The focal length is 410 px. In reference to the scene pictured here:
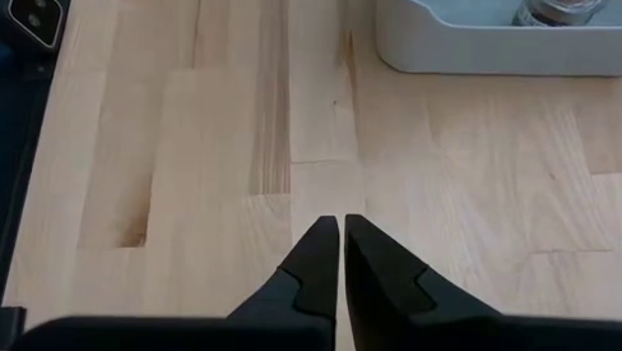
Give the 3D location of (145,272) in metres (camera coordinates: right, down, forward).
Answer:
(-0.103, 0.060, 0.257)

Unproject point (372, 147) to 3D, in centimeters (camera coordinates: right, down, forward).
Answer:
(4.1, -1.9, 27.3)

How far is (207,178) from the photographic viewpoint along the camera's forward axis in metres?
0.274

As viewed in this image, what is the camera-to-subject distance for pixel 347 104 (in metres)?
0.285

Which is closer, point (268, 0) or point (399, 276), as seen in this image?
point (399, 276)

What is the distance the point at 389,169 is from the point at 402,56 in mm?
75

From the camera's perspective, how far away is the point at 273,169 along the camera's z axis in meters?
0.273

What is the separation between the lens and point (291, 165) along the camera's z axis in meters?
0.273

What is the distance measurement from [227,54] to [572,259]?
0.263 meters

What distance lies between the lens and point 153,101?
29.6cm

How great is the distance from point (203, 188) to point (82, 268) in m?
0.091

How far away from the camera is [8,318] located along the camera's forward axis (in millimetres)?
250

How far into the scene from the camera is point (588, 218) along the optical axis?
0.816 ft

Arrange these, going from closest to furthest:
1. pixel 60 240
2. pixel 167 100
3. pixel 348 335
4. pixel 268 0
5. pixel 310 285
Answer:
1. pixel 310 285
2. pixel 348 335
3. pixel 60 240
4. pixel 167 100
5. pixel 268 0

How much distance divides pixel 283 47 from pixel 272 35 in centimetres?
1.5

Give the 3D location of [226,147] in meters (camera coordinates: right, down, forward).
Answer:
(-0.058, -0.019, 0.280)

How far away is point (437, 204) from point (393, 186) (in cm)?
2.9

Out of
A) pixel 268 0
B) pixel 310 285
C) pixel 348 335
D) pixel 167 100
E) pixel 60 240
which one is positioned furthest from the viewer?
pixel 268 0

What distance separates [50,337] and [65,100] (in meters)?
0.320

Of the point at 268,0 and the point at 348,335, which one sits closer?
the point at 348,335

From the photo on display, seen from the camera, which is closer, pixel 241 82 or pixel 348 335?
pixel 348 335

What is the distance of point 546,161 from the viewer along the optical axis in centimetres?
26.2

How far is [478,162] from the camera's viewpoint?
0.868 ft
